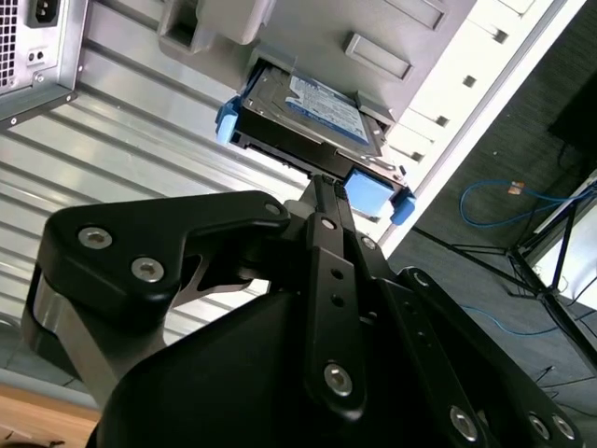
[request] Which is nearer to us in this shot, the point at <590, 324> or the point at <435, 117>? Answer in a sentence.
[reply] Measured from the camera, the closer of the point at <590, 324> and the point at <435, 117> is the point at <435, 117>.
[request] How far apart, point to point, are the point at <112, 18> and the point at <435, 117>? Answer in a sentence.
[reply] The distance of the point at <112, 18> from the point at <435, 117> is about 29.4 centimetres.
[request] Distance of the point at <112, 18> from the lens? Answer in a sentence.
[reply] The point at <112, 18> sits 30.5 centimetres from the camera.
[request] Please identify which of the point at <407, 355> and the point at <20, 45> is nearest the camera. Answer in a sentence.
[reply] The nearer to the camera, of the point at <407, 355> and the point at <20, 45>, is the point at <407, 355>.
